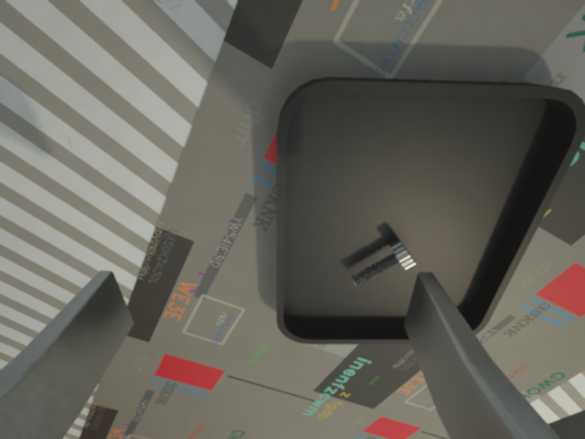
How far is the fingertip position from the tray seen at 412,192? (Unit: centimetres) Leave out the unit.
8.4
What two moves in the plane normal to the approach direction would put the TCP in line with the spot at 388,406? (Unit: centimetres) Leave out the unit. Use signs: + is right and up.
[8.3, -17.3]
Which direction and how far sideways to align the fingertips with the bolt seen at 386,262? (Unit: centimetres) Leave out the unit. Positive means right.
5.3
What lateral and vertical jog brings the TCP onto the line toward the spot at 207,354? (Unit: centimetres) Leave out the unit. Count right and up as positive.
[-4.9, -10.5]
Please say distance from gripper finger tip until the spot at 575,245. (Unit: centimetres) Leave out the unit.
16.9
